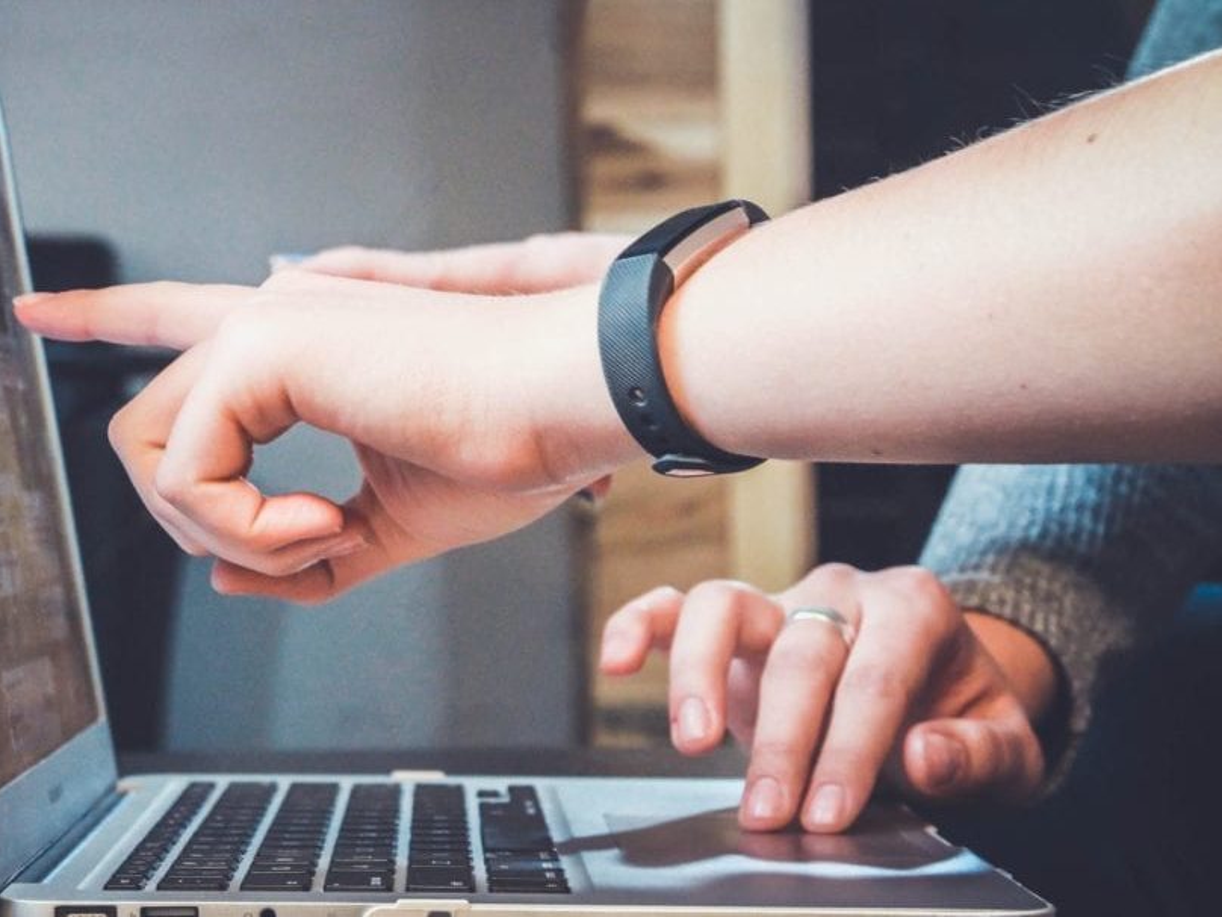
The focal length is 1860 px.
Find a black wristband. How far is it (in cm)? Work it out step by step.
Location: (642, 335)
Edges: (655, 469), (678, 215)
Size in pixels = √((678 - 655)² + (469 - 215)²) = 255 px
Actual size ≈ 5.4 cm
Distance = focal length × actual size / size in pixels = 1860 × 5.4 / 255 = 39.4 cm
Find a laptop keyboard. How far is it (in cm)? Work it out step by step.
Location: (353, 843)
Edges: (130, 851), (552, 839)
Size in pixels = √((552 - 130)² + (851 - 839)²) = 422 px
Actual size ≈ 9.7 cm
Distance = focal length × actual size / size in pixels = 1860 × 9.7 / 422 = 42.8 cm
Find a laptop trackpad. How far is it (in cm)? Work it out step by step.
Location: (746, 860)
Edges: (557, 834), (986, 873)
Size in pixels = √((986 - 557)² + (873 - 834)²) = 431 px
Actual size ≈ 9.9 cm
Distance = focal length × actual size / size in pixels = 1860 × 9.9 / 431 = 42.7 cm
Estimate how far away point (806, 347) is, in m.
0.372
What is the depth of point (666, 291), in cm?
39.4
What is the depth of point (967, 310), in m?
0.351
